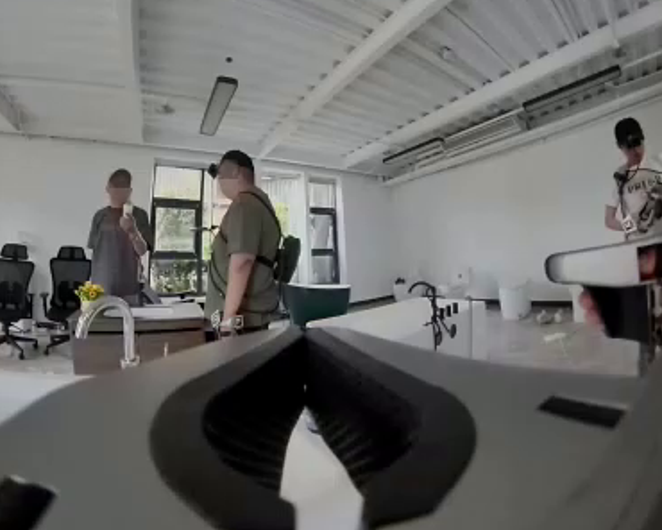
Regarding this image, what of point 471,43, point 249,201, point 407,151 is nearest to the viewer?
point 249,201

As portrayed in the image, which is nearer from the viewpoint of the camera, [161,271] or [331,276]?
[161,271]

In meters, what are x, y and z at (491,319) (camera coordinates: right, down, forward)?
(1.927, 0.713, 3.195)

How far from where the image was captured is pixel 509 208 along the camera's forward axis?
3299mm

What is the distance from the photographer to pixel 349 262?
165.16 inches

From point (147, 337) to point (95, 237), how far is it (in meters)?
0.837

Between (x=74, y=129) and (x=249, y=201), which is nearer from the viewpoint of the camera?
(x=249, y=201)

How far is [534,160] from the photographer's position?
2.947m

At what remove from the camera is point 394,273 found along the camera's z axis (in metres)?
4.687

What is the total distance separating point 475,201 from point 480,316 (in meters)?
2.256

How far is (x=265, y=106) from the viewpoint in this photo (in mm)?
2422

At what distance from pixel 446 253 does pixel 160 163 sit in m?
4.263

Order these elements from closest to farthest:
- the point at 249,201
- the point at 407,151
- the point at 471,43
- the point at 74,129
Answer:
the point at 249,201
the point at 471,43
the point at 74,129
the point at 407,151

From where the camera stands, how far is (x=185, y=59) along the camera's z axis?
1.512m

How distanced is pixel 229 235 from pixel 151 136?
2574 millimetres

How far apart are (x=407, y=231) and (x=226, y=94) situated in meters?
3.582

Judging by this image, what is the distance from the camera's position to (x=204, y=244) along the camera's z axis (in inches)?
132.16

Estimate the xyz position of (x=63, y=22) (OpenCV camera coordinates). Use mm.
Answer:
(-1718, -1492, 749)

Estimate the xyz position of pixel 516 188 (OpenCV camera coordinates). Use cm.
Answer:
(244.9, -86.5, 318.6)

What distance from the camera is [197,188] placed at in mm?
3245

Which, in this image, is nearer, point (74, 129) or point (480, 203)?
point (74, 129)

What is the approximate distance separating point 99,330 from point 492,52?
11.308ft

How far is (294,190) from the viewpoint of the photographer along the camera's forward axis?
401.7 centimetres
